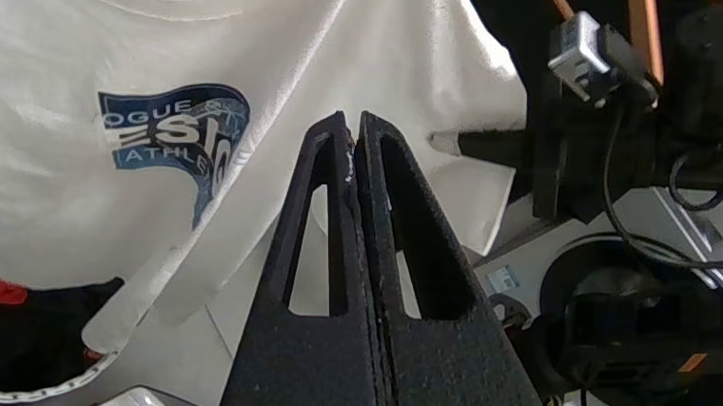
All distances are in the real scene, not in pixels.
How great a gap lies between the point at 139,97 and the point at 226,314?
105.3cm

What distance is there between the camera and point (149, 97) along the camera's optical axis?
45.2cm

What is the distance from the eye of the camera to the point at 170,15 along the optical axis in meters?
0.399

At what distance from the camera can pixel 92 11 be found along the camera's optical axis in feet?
1.287

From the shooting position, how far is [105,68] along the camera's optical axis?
16.82 inches

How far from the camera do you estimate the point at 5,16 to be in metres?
0.385

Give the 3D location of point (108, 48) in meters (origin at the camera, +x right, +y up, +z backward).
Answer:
(-0.179, 0.110, -0.414)

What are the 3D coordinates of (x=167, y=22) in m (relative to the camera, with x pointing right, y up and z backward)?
(-0.133, 0.124, -0.404)

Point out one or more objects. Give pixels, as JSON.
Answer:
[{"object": "round white woven basket", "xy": [2, 385]}]

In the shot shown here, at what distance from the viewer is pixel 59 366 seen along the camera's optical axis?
1.078 m

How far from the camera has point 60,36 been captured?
0.403 metres

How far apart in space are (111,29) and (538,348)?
21.79 inches

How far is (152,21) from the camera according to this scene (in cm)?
40.1
